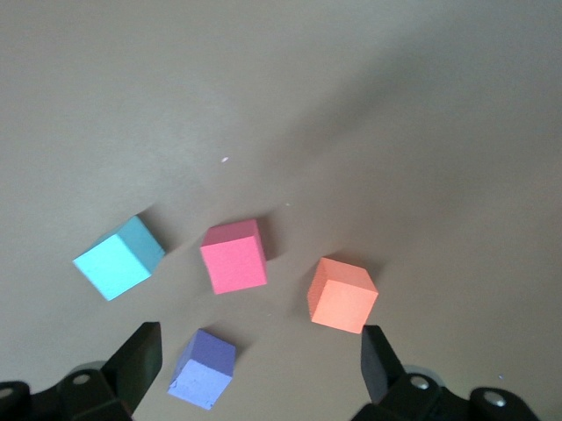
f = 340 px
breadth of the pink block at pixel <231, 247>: 2.5 inches
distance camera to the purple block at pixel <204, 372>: 16.4 inches
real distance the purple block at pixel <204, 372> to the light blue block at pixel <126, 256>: 6.9 inches
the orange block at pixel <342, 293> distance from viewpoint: 15.4 inches
